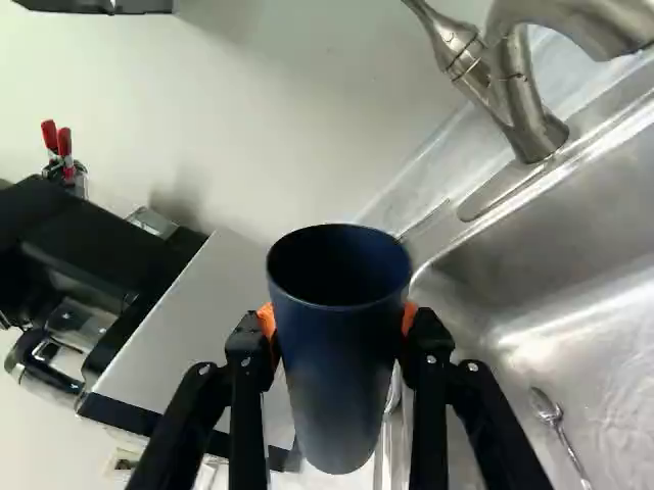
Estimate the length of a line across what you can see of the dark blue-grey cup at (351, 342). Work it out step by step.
True span ≈ 16.4 cm
Endpoints: (330, 225), (371, 453)
Span in pixels = √((371 − 330)² + (453 − 225)²) = 232 px
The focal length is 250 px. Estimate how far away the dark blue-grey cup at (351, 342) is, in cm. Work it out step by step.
Distance from the camera = focal length × true span / span in pixels = 250 × 16.4 / 232 = 17.7 cm
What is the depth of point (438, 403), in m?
0.10
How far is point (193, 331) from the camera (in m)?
0.40
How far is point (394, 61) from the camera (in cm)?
35.4
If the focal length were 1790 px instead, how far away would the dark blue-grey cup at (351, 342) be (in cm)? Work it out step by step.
Distance from the camera = focal length × true span / span in pixels = 1790 × 16.4 / 232 = 126.5 cm
